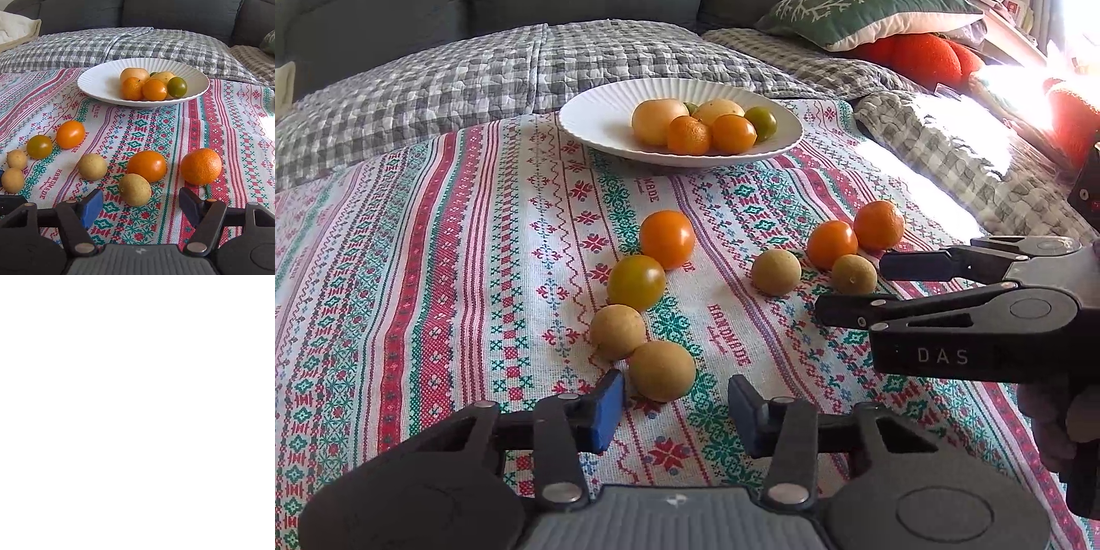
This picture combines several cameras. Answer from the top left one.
**Give me the width of the mandarin at pixel (201, 166), please.**
4.0 centimeters

**Say the depth of the mandarin at pixel (201, 166).**
15.8 centimeters

**The greenish tomato at pixel (39, 146) is how far from the camera?**
19.3 centimeters

